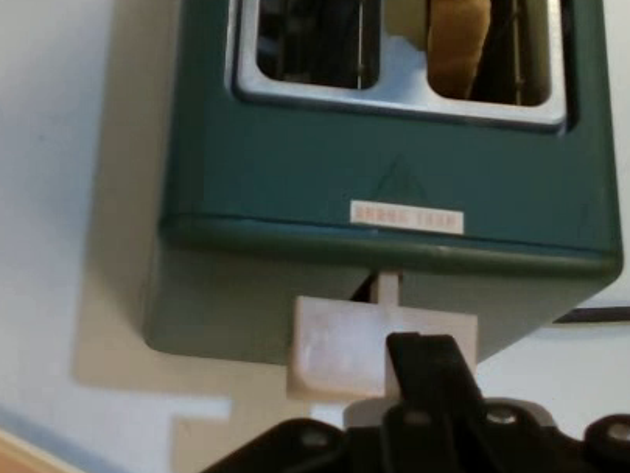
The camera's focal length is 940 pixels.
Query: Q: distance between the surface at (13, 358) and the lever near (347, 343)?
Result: I'd say 17.4 cm.
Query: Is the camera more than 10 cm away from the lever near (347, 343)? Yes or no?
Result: Yes.
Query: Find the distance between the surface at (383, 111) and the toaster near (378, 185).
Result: Roughly 2.2 cm.
